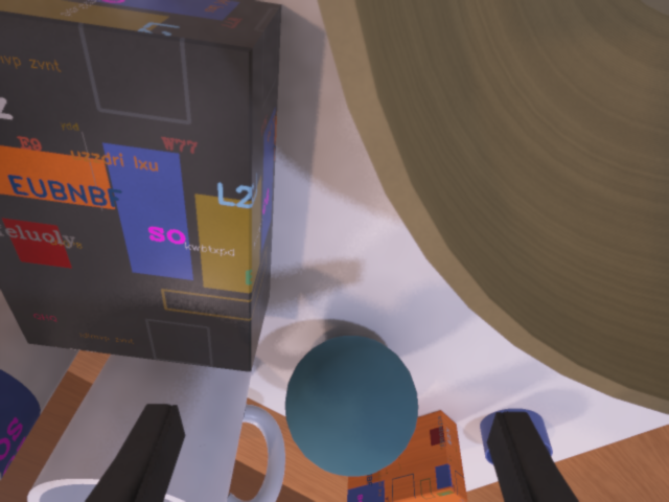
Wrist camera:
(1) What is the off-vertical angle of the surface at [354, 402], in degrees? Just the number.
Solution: 28
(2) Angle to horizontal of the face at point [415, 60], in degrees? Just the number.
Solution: 73
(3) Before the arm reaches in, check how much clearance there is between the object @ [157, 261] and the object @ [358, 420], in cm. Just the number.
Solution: 2.6
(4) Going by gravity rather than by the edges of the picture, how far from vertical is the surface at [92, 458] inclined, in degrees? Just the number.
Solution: 1
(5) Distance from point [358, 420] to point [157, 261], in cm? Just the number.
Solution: 10.7
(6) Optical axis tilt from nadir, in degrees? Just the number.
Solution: 40
